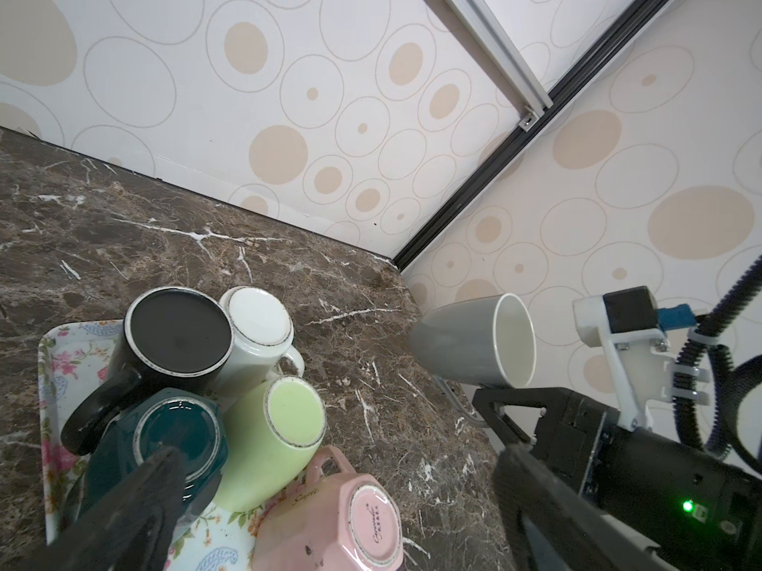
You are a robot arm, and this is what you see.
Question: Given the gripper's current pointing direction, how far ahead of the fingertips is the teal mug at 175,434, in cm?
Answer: about 6.6 cm

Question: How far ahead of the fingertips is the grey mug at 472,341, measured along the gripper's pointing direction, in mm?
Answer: about 172 mm

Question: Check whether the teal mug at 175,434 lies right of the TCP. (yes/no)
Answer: no

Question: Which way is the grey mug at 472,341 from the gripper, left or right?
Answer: right

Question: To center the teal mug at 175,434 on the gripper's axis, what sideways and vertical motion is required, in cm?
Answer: 9.3 cm to the left and 6.8 cm down

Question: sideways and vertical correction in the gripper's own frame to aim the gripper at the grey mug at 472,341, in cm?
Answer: 12.1 cm to the right and 8.4 cm down

